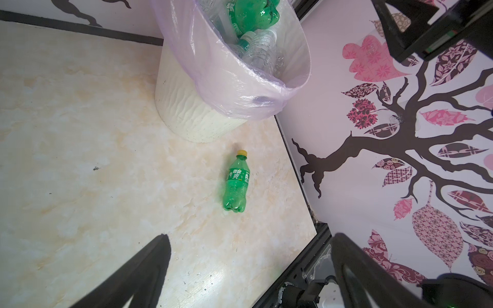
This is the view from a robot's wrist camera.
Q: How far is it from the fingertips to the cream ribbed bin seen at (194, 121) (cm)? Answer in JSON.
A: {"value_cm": 30.9}
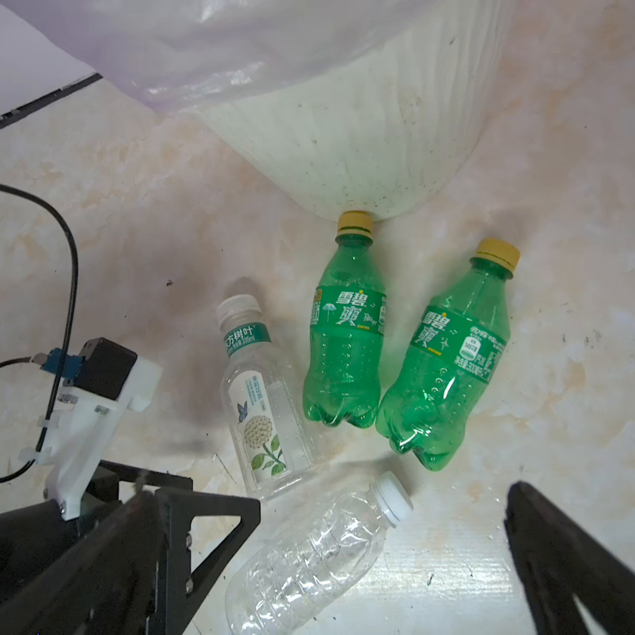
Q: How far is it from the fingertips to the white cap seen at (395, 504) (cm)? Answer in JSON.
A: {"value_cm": 19.9}
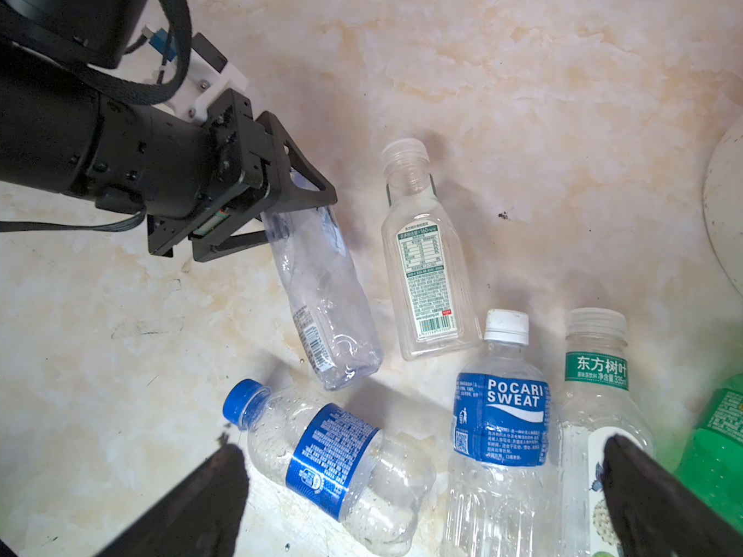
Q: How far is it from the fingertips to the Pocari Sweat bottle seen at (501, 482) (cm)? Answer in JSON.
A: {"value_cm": 15.4}
